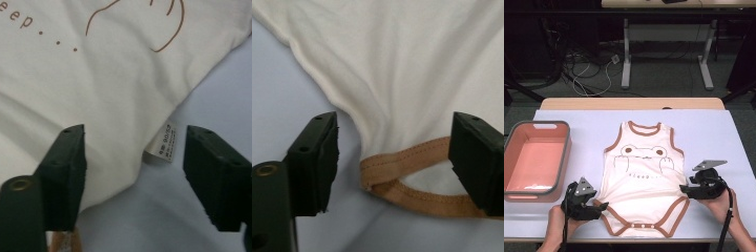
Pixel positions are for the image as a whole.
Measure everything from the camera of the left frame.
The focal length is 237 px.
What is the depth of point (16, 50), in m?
0.16
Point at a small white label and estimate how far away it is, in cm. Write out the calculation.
Position in the image: (164, 142)
Edges: (158, 156), (172, 121)
Size in pixels = √((172 − 158)² + (156 − 121)²) = 38 px
Physical size ≈ 2.2 cm
Distance from the camera = focal length × physical size ÷ size in pixels = 237 × 2.2 ÷ 38 = 13.7 cm
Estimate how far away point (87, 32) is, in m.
0.16
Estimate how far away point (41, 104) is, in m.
0.14
